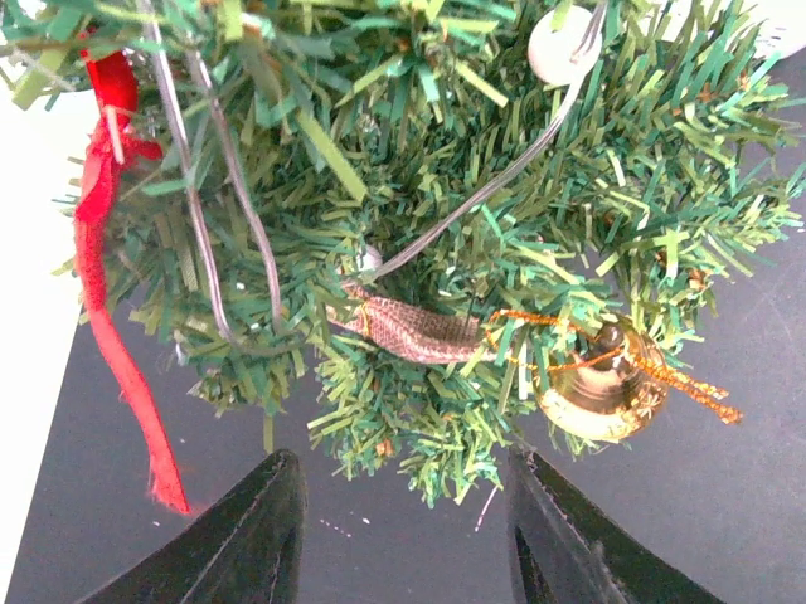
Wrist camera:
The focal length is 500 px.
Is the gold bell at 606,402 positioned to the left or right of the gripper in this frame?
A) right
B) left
A
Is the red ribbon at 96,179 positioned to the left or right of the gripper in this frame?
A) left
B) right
A
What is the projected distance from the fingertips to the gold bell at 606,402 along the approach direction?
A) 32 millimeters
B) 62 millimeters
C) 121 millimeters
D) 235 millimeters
A
